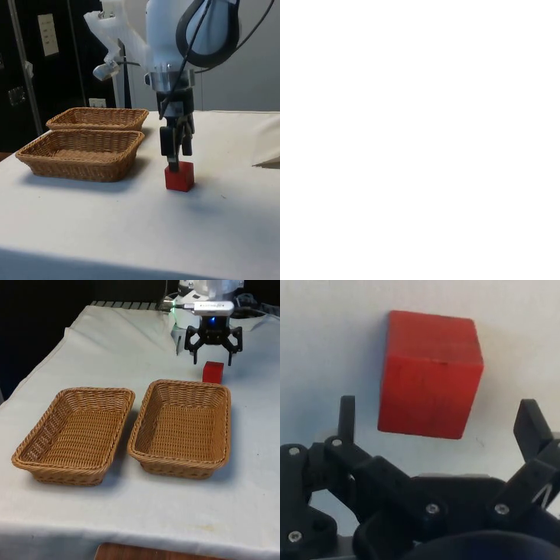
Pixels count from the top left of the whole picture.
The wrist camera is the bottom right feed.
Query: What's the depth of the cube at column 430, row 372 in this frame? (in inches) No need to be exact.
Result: 9 in
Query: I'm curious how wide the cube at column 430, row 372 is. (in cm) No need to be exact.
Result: 5 cm
